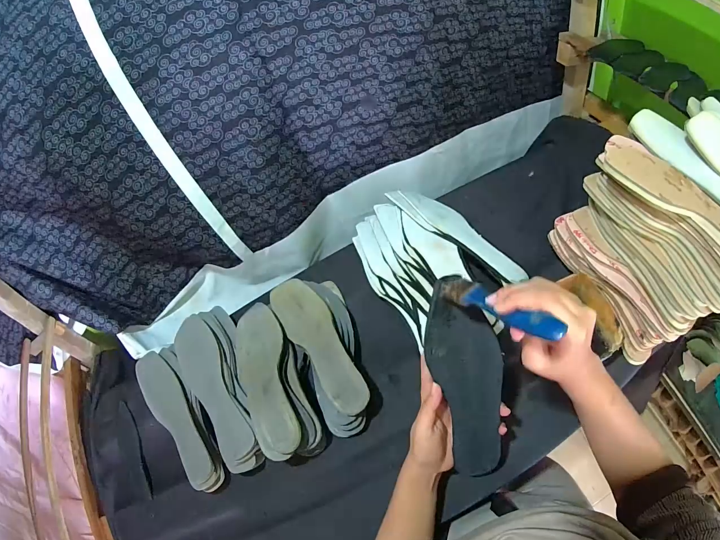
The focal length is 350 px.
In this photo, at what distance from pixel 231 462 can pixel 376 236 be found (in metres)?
0.417

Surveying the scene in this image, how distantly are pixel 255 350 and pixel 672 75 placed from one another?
3.073ft

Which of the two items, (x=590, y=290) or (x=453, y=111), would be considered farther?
(x=453, y=111)

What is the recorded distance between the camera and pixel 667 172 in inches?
10.69

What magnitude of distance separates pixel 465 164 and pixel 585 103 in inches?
15.36

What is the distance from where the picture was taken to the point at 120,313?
0.634 m

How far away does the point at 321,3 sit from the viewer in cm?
44.7

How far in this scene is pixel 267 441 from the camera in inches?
16.11

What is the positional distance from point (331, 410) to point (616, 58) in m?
0.820

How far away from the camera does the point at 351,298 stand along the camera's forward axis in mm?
572

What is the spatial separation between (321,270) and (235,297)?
328 mm

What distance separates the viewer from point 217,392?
0.484m

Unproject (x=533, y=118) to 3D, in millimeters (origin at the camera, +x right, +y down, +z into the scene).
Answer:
(467, -436, 822)

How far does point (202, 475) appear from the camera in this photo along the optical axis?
0.424m

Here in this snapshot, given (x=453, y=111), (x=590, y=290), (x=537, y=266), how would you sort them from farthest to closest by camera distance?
(x=453, y=111), (x=537, y=266), (x=590, y=290)

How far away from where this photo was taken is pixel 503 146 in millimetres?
847

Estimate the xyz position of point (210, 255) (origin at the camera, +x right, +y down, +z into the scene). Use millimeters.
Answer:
(-321, -31, 689)

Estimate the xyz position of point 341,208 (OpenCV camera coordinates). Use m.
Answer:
(-0.044, -0.143, 0.807)

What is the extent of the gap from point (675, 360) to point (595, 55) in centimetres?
72.5

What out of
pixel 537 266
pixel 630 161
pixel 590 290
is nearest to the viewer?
pixel 630 161

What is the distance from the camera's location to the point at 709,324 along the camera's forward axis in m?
0.507
